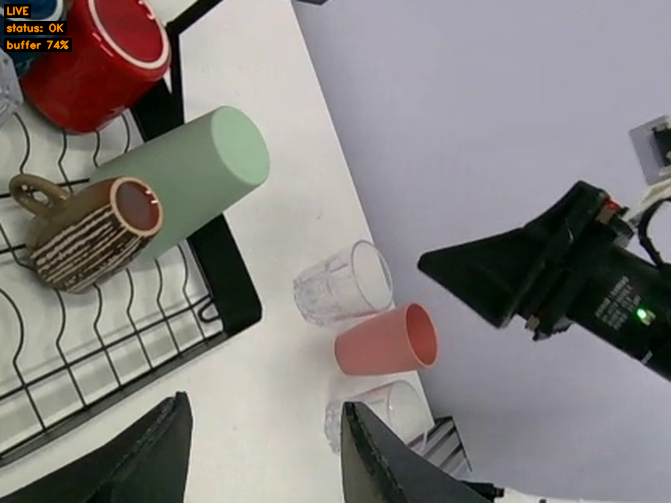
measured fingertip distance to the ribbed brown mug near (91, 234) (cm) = 28.8
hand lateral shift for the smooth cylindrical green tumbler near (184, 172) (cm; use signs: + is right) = -7.2
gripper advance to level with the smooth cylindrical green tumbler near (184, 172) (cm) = 28.4
